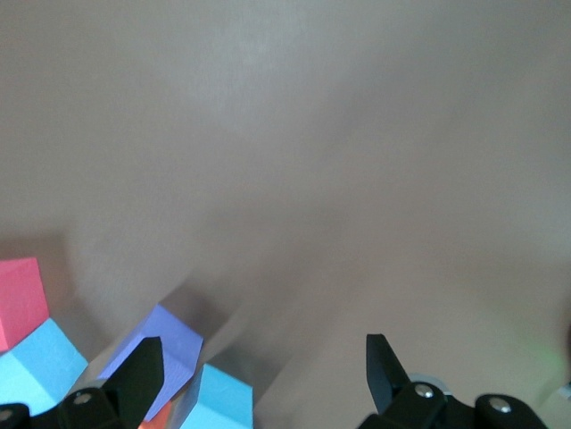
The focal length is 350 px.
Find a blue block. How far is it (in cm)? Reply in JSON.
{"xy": [217, 401], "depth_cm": 32.1}
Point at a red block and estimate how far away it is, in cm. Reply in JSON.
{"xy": [24, 312], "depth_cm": 30.4}
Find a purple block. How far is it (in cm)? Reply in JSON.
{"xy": [181, 341], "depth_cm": 32.0}
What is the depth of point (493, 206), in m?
0.362
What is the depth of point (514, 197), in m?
0.363
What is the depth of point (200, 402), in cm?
30.7
